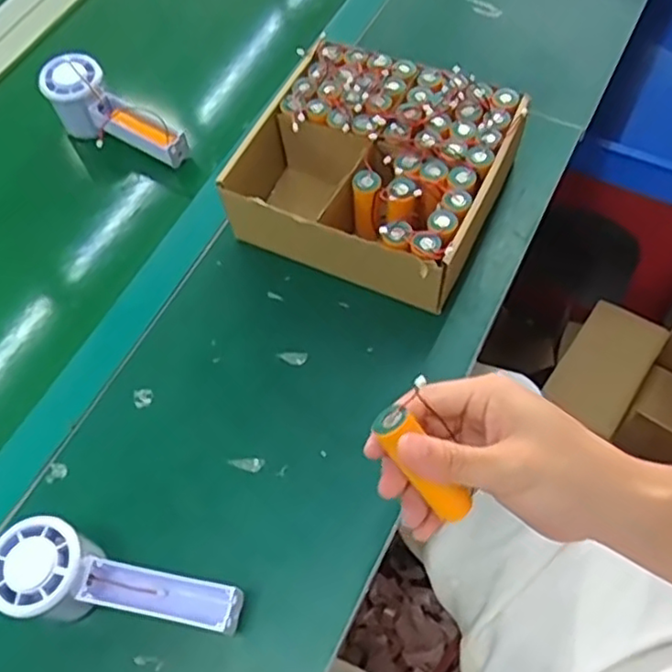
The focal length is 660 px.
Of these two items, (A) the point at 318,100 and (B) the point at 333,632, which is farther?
(A) the point at 318,100

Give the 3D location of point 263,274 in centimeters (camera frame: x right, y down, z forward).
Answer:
(-6.2, -5.3, 56.5)

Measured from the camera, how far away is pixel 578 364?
3.855 ft

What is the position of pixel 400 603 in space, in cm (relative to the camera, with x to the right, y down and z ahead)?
(10.7, 44.4, 109.2)

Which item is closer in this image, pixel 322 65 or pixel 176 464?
pixel 176 464

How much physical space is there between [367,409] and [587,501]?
19.8cm

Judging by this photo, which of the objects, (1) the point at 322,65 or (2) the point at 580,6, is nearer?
(1) the point at 322,65

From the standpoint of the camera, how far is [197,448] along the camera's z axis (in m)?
0.493

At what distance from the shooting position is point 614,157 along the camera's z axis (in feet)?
3.043

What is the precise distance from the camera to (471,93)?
1.755 ft

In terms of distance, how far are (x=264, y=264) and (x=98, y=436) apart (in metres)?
0.195

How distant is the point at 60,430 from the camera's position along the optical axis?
20.02 inches

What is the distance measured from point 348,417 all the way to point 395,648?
0.734 meters

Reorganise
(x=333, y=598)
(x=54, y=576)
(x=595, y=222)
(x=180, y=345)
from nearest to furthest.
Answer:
(x=54, y=576) < (x=333, y=598) < (x=180, y=345) < (x=595, y=222)

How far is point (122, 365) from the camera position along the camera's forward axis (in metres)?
0.529

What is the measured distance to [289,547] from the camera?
1.487ft

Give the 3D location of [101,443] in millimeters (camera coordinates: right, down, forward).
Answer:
(-179, 82, 502)

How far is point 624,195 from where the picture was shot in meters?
0.998

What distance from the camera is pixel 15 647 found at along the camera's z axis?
433 millimetres

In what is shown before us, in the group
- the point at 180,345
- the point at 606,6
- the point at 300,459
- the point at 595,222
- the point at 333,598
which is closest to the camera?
the point at 333,598

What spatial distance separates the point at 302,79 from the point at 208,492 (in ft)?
1.155

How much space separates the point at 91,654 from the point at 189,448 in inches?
5.81

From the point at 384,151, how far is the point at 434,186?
0.057 meters
